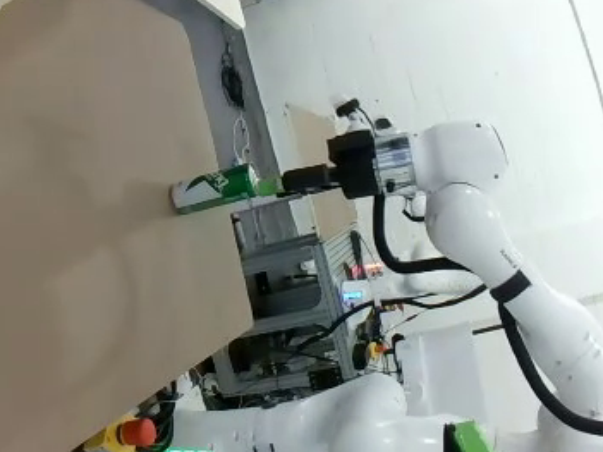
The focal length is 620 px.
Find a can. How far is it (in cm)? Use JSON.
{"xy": [225, 186], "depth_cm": 91.6}
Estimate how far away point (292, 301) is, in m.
2.894
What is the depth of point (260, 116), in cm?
469.4
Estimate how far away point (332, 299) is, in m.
2.537
